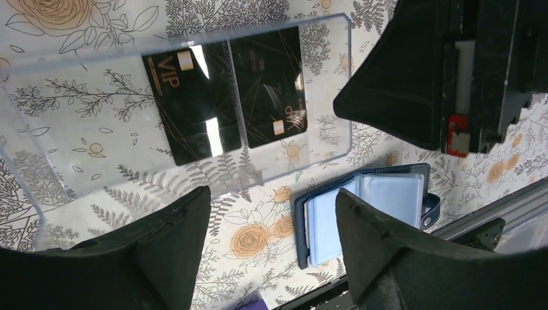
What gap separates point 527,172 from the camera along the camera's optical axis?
0.487 metres

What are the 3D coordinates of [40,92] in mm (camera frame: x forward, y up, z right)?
(171, 38, -141)

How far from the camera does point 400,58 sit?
0.140 metres

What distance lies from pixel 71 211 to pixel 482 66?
253 millimetres

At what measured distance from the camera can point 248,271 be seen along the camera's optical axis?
0.297 m

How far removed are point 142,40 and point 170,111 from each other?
0.049 meters

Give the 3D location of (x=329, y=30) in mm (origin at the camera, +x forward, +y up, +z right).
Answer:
(235, 103, 46)

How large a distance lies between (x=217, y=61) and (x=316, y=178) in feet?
0.492

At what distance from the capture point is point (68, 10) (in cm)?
16.3

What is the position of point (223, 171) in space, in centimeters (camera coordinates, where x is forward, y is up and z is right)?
(24.1, -1.4, -4.3)

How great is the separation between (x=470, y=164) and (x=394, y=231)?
15.68 inches

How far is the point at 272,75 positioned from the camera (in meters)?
0.228

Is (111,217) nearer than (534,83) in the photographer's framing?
No

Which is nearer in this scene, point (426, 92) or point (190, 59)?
point (426, 92)

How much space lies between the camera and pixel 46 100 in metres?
0.173

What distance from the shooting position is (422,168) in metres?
0.298

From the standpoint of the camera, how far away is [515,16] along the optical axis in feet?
0.288

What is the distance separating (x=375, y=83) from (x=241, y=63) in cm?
10.3

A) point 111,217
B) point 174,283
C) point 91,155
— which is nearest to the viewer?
point 174,283

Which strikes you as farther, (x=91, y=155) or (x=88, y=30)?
(x=91, y=155)

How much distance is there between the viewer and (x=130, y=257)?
6.8 cm

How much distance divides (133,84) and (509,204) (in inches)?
24.57

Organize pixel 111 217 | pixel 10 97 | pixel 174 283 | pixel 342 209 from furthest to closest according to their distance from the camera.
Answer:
pixel 111 217 → pixel 10 97 → pixel 342 209 → pixel 174 283
